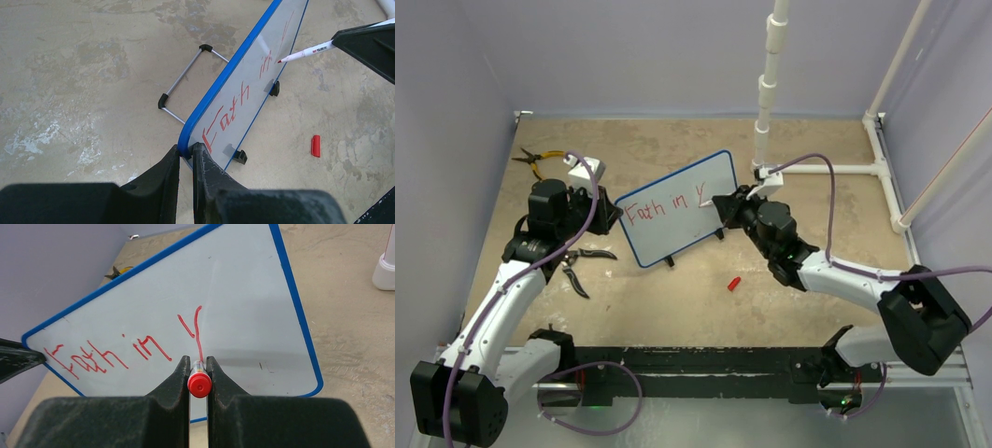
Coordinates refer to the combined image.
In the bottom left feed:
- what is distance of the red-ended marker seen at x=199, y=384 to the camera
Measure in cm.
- ~9.9 cm
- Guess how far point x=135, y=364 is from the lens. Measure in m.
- ~0.227 m
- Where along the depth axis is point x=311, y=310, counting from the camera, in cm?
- ~29.7 cm
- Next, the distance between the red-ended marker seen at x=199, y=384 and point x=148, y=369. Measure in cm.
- ~14.4 cm
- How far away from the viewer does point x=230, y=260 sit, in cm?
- ~15.9 cm
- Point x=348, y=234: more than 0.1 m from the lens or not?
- yes
